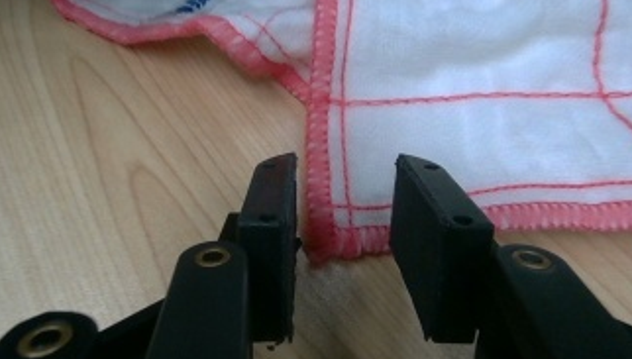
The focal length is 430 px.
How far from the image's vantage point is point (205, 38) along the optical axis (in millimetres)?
146

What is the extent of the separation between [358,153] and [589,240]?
0.070 m

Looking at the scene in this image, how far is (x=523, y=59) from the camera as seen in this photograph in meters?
0.131

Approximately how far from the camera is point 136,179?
0.386 feet

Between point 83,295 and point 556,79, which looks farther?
point 556,79

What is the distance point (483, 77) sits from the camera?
0.129 metres

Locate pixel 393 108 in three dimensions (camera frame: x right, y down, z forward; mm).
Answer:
(22, -20, 123)

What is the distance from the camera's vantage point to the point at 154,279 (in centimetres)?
10.5

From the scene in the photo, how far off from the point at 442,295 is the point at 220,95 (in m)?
0.092

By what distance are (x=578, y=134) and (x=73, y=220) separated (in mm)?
140

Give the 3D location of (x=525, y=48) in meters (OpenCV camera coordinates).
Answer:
(0.064, -0.040, 0.132)

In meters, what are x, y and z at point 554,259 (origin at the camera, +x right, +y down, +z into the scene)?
(0.039, 0.013, 0.070)

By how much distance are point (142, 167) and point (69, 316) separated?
6.6 cm

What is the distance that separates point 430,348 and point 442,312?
3.2 centimetres

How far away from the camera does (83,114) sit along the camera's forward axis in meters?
0.126

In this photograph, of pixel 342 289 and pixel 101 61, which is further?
pixel 101 61

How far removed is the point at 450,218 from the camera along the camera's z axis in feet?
0.241

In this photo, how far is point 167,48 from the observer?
0.467 ft

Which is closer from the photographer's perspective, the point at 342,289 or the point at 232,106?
the point at 342,289

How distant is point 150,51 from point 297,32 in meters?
0.052

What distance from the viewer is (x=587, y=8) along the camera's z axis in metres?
0.131
